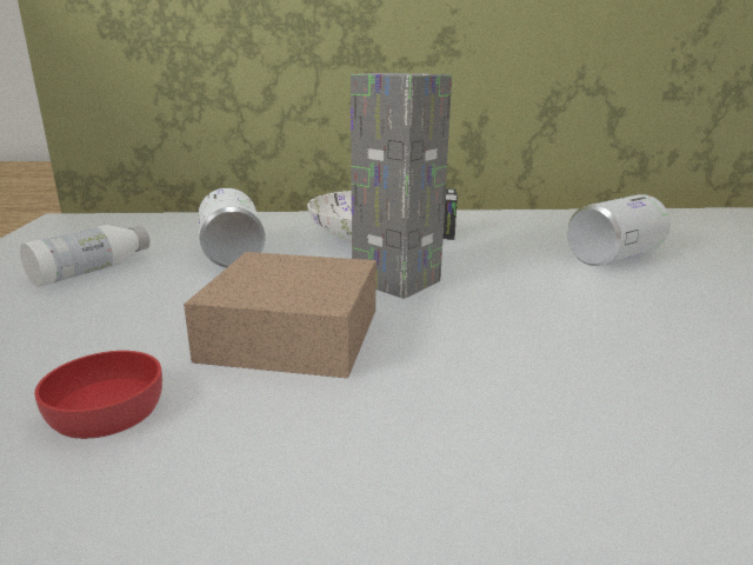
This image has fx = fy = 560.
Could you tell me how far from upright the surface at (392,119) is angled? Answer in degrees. 0
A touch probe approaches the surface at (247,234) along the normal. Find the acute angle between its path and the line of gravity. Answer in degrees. 90
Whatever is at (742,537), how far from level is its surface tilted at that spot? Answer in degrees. 0
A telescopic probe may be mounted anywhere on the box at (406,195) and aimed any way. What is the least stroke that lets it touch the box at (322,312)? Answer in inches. 1.7
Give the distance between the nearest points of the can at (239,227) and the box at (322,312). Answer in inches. 3.9
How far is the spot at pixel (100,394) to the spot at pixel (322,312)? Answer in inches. 6.7
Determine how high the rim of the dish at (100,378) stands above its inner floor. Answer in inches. 0.8
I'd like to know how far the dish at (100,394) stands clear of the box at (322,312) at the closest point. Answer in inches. 1.4
